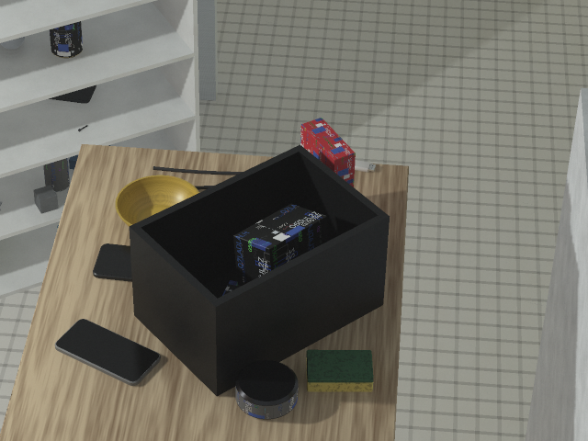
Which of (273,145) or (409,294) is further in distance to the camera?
(273,145)

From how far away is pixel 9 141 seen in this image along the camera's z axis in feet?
12.068

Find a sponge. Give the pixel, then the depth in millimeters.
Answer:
[339,370], 2398 millimeters

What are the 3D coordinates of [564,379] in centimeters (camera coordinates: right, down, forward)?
(40.5, 23.8, 261.1)

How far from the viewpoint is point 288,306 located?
2.383 meters

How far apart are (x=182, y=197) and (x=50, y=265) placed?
23.5 cm

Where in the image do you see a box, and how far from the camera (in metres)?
[277,241], 2.391 metres

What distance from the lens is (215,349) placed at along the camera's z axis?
233.3cm

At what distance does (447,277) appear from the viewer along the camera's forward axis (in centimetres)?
388.6

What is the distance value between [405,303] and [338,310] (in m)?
1.367

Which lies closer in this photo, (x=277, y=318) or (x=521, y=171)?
(x=277, y=318)

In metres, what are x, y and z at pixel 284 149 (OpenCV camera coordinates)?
(-0.023, -0.172, 4.221)

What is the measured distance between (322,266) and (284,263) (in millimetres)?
57

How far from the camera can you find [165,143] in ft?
12.952

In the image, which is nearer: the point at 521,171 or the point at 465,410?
the point at 465,410

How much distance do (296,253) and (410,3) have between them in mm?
2392

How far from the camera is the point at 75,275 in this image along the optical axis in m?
2.570

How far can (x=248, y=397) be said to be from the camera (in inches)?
92.30

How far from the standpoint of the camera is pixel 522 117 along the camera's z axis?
4.336 metres
